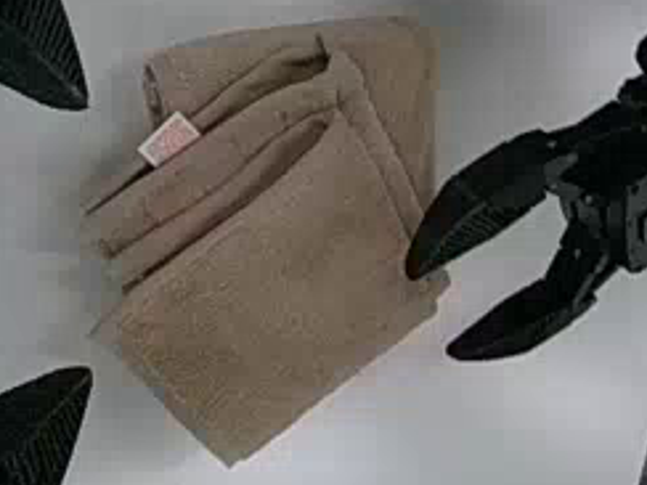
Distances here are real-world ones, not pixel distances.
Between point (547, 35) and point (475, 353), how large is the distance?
255 mm

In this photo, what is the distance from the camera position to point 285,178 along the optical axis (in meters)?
0.301

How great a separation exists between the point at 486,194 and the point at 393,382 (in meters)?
0.214

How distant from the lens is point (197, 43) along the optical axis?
0.280 meters

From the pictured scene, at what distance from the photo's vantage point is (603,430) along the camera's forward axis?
24.96 inches

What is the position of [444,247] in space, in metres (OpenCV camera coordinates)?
(0.059, 0.003, 0.282)

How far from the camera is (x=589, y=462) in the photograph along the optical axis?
636 millimetres

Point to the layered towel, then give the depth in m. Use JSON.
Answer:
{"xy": [271, 250], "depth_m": 0.304}

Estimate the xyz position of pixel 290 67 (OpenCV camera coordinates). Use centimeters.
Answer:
(-1.8, -9.2, 30.3)

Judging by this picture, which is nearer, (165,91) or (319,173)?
(165,91)

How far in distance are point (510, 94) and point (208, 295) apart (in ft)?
0.923

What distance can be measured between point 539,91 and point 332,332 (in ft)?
0.858

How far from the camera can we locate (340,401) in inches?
16.23

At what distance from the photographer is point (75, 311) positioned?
295 mm

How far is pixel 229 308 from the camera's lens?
0.301 meters

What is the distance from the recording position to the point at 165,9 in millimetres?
285

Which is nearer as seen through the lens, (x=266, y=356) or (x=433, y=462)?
(x=266, y=356)
